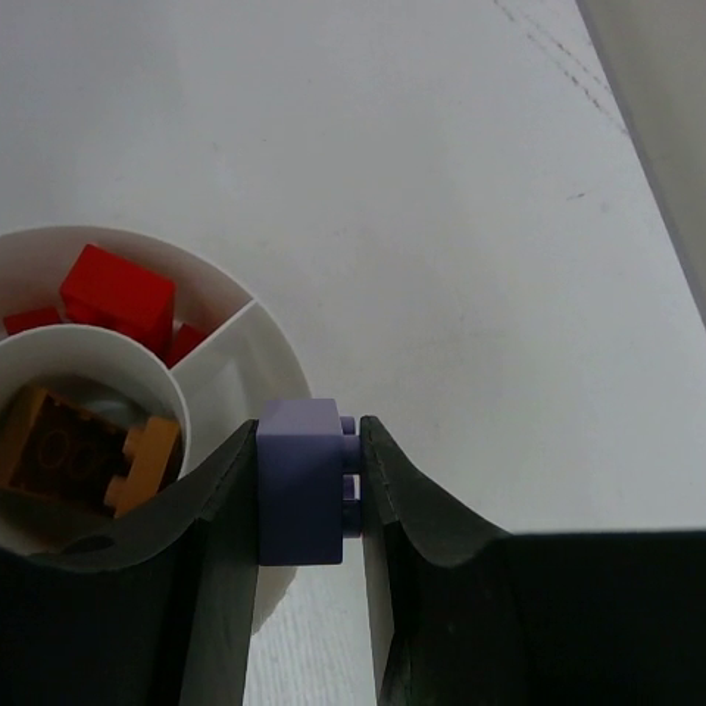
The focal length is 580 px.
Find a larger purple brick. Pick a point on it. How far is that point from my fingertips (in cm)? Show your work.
Where the fingertips would meet: pixel (313, 432), depth ≈ 14.9 cm
Larger purple brick: pixel (299, 437), depth ≈ 12.6 cm
Ahead = object depth - fingertip depth = 12.6 - 14.9 = -2.3 cm
Right of the fingertips ≈ -0.2 cm
Down from the fingertips ≈ -0.2 cm
Distance = √(ahead² + right² + down²) = √((-2.3)² + (-0.2)² + (-0.2)²) = 2.3 cm
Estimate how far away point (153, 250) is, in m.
0.197
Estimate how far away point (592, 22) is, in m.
0.445
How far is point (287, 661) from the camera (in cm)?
25.5
